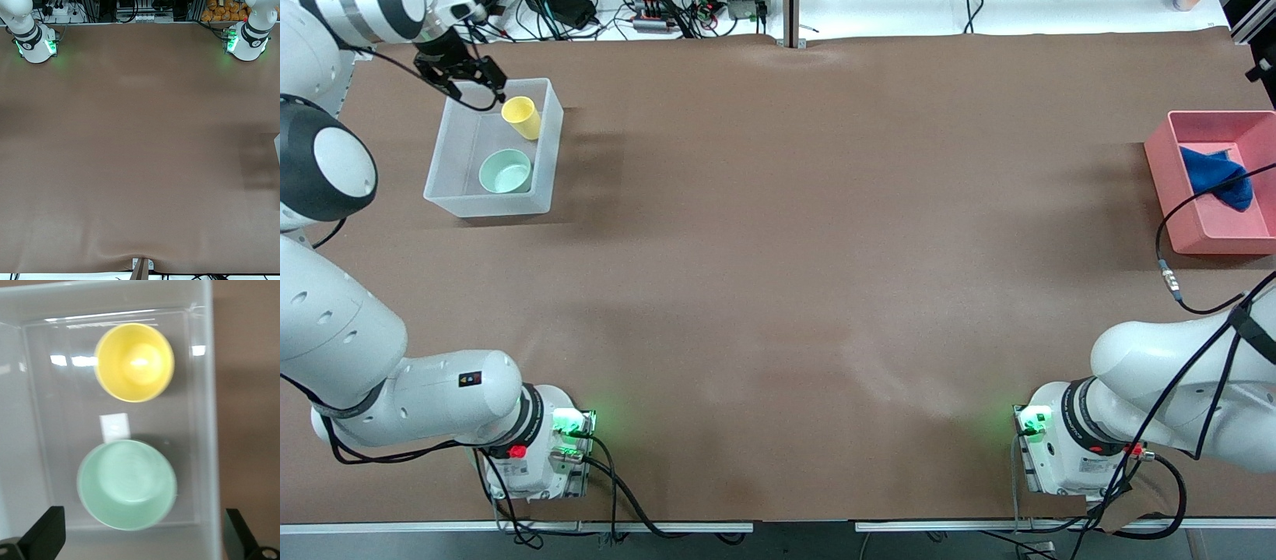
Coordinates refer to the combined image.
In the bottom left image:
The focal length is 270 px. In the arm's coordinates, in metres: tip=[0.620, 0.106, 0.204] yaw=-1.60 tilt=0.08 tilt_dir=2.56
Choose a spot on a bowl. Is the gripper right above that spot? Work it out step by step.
Bowl: pixel (127, 485)
Going straight down, the gripper lands at: (160, 443)
Gap right in the image ≈ -0.049 m
Gap up in the image ≈ -0.061 m
Image right, in the arm's axes = (cos(yaw), sin(yaw)) = (cos(-1.60), sin(-1.60)) = (-0.029, -1.000)
Image up, in the arm's axes = (-sin(yaw), cos(yaw)) = (1.000, -0.029)
Move = gap right × image right + gap up × image up = -0.049 × (-0.029, -1.000) + (-0.061) × (1.000, -0.029) = (-0.060, 0.051) m
New position = tip + move = (0.620, 0.106) + (-0.060, 0.051) = (0.560, 0.157) m
Length of the move = √((-0.060)² + 0.051²) = 0.079 m
Lined up (within 0.02 m)? 0.079 ≥ 0.02, so no
